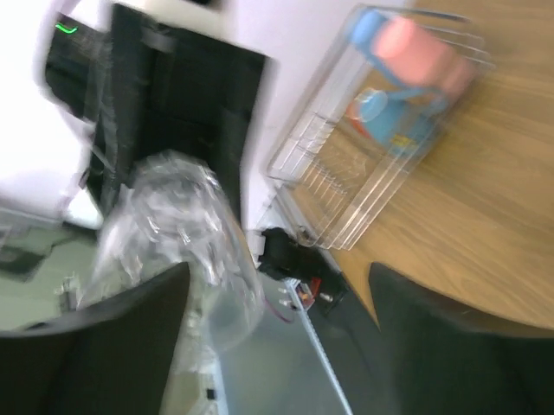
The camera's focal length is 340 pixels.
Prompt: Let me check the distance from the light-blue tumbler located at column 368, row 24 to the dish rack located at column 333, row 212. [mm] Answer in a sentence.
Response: The real-world distance between the light-blue tumbler located at column 368, row 24 and the dish rack located at column 333, row 212 is approximately 354 millimeters.

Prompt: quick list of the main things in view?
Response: wire rack, pink and blue cups, clear cup, wooden tabletop, black gripper

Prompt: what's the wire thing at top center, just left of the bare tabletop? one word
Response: rack

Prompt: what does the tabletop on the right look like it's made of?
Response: wood

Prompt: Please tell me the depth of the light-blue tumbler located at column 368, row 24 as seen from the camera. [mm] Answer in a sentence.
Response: The camera is separated from the light-blue tumbler located at column 368, row 24 by 548 millimeters.

